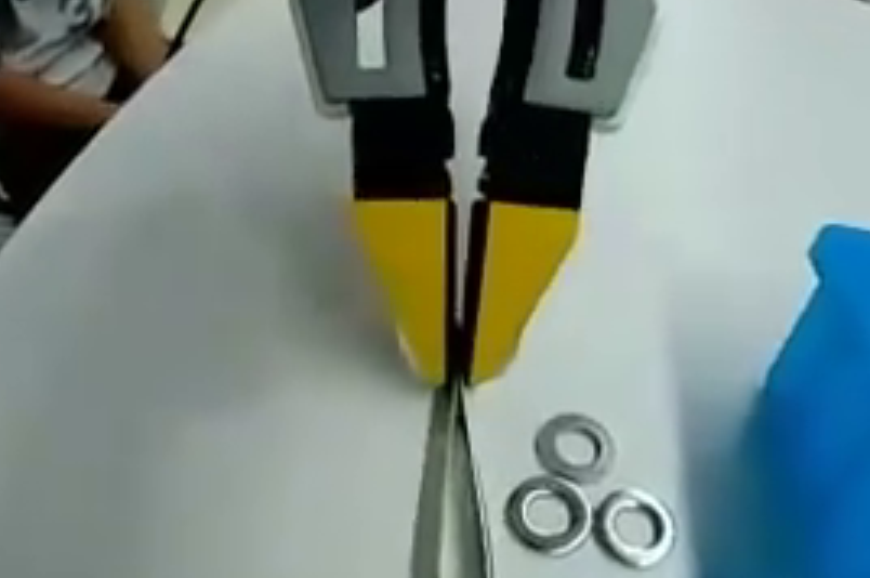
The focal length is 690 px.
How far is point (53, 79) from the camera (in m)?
0.585
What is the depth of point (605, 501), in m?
0.156
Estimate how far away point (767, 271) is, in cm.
22.0
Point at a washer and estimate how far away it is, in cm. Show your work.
Position in the image: (543, 491)
Edge pixels: (508, 514), (589, 514)
Apparent span = 589 - 508 = 81 px
Real span ≈ 1.9 cm
Depth = focal length · real span / apparent span = 690 · 1.9 / 81 = 16.2 cm
